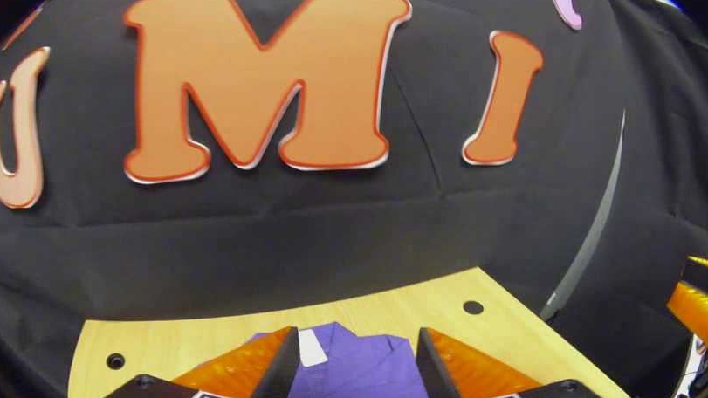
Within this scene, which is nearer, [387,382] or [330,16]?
[330,16]

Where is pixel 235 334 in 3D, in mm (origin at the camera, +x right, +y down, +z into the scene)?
(-271, 340, 519)

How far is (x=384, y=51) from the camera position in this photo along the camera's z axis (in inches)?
13.06

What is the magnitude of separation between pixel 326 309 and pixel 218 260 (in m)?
0.301

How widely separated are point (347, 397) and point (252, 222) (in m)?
0.389

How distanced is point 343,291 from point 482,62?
62.0 centimetres

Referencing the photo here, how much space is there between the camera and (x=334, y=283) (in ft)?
1.987

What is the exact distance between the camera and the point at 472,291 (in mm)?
670

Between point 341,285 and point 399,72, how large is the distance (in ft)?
1.686

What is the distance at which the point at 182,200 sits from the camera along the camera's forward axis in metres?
0.386

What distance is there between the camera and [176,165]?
34.4 centimetres

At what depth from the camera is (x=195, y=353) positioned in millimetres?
445

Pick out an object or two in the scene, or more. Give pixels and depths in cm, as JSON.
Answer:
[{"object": "table", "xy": [165, 343], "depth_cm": 45.0}]

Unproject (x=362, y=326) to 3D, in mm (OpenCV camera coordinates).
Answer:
(19, 326, 569)

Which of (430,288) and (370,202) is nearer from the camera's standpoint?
(370,202)

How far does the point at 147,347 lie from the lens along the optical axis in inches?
16.60

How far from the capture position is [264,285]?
1.789 feet

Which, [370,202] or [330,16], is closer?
[330,16]
